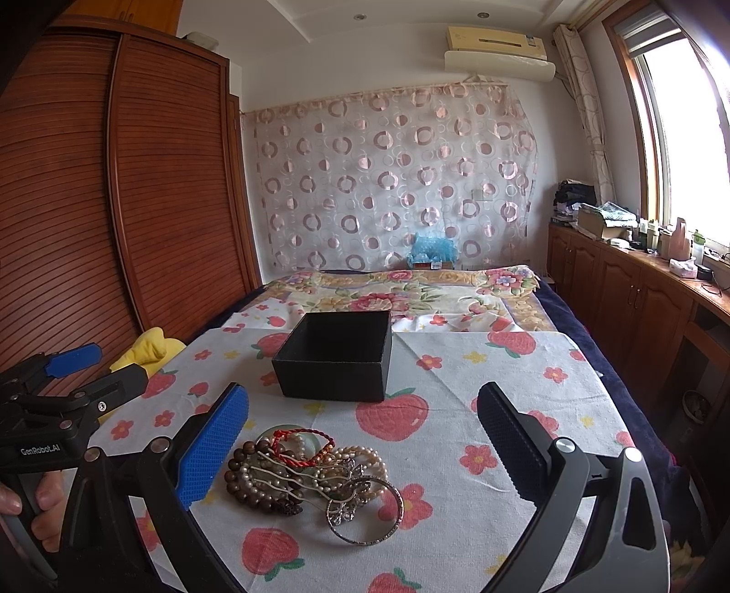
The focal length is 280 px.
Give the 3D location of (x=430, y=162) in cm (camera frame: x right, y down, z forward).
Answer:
(49.7, -108.7, 186.0)

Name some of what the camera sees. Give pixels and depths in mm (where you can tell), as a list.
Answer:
- black open-topped box (338,354): 407 mm
- red cord bracelet (304,440)
- wooden cabinet run (630,292)
- silver bangle (365,511)
- strawberry-print cloth (449,395): 305 mm
- floral blanket (411,292): 1322 mm

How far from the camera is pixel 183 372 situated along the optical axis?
39.0cm

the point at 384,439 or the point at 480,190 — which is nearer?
the point at 384,439

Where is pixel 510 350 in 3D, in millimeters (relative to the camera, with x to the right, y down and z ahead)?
(212, 62, 365)

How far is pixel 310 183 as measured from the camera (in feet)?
6.798

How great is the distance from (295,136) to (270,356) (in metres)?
2.136

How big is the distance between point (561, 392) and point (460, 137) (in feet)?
6.733

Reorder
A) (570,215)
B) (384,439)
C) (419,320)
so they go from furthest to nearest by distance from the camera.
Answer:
(570,215)
(419,320)
(384,439)

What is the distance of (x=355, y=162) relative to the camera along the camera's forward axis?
1953mm

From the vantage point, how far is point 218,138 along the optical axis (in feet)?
3.554

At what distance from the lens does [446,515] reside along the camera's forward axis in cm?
17.2

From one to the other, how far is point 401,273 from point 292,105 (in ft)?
5.568

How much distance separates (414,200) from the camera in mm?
2014

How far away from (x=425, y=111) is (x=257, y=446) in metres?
2.234

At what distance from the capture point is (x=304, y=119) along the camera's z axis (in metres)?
1.858

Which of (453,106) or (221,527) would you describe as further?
(453,106)

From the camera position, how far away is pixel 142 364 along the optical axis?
21.69 inches
